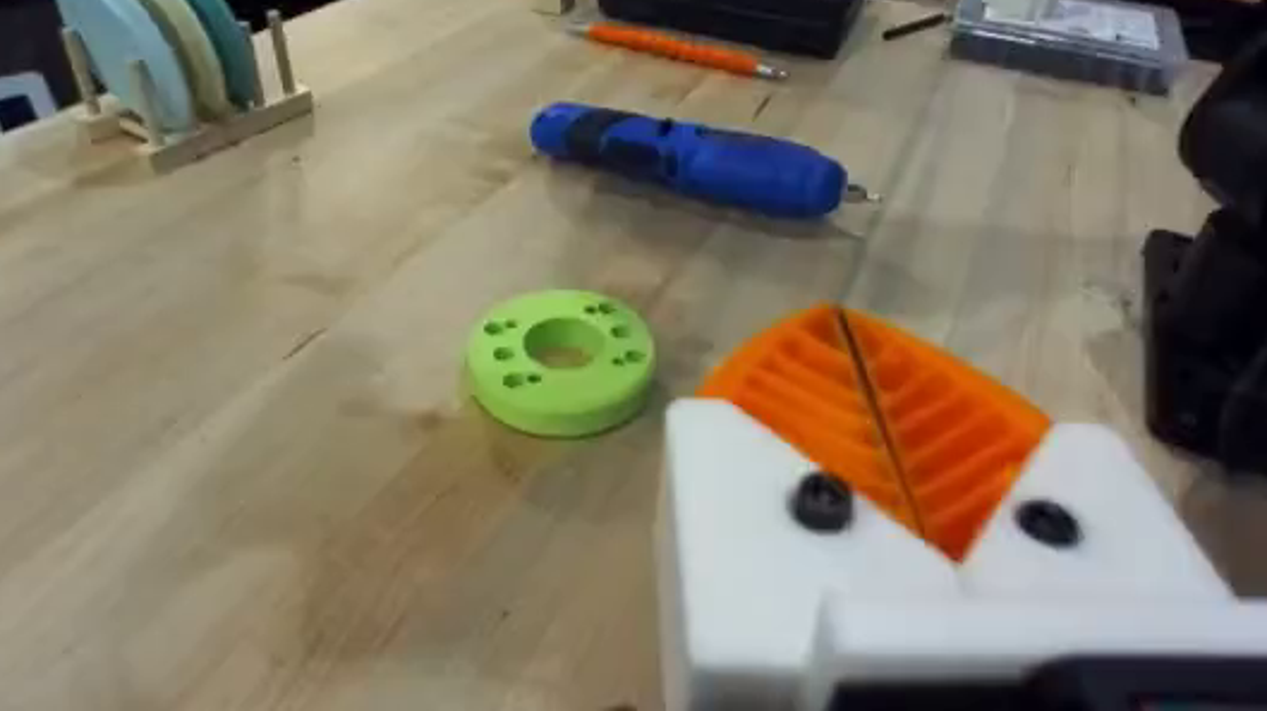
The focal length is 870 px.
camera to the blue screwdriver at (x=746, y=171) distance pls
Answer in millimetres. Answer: 531 millimetres.
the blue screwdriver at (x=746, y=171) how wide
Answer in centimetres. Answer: Looks like 4.3 centimetres.
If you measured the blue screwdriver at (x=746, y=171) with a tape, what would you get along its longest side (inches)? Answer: About 9.2 inches, I think.
